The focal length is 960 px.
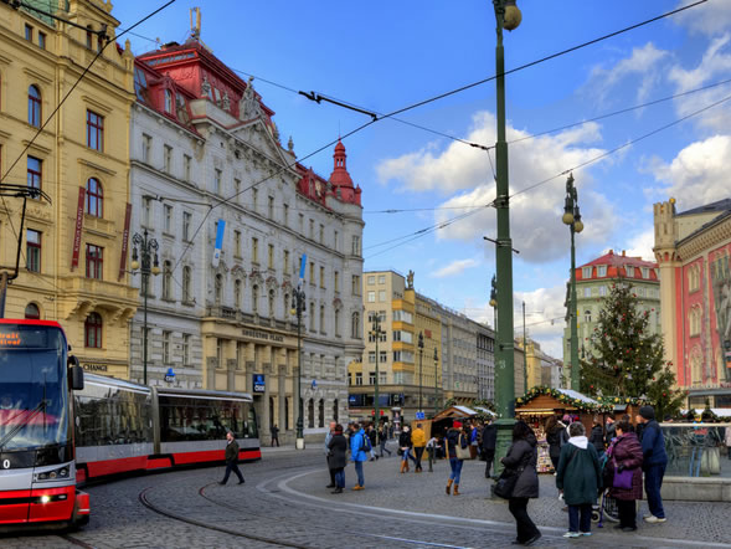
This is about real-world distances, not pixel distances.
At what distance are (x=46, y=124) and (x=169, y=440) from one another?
16.7 metres

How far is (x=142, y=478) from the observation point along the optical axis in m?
27.2

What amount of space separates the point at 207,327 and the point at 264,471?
2383 cm

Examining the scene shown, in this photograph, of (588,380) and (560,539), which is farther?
(588,380)

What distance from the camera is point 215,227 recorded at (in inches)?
2179

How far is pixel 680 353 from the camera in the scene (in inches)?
3066

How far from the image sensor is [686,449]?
56.6 feet

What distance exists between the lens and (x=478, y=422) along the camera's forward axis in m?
41.3

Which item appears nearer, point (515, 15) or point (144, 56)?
point (515, 15)

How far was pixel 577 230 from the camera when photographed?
2943 cm

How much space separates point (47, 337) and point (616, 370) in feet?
85.5

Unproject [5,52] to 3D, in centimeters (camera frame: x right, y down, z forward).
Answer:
(-1438, -885, 3799)

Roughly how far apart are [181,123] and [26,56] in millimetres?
13625

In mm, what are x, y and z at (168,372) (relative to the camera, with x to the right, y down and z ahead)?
(-10021, 4948, 48622)

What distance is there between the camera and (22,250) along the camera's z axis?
128 ft

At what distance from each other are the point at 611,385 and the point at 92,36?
27.4 m

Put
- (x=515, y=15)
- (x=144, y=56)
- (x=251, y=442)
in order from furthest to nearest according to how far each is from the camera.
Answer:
(x=144, y=56)
(x=251, y=442)
(x=515, y=15)

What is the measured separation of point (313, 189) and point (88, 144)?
31.1 metres

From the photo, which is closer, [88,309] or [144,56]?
[88,309]

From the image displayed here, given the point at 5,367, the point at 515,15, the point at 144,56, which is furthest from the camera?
the point at 144,56

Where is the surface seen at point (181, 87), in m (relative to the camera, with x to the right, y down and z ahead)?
(-10.37, -10.54, 54.08)

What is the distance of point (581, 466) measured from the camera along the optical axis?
470 inches

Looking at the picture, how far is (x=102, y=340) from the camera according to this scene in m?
43.7
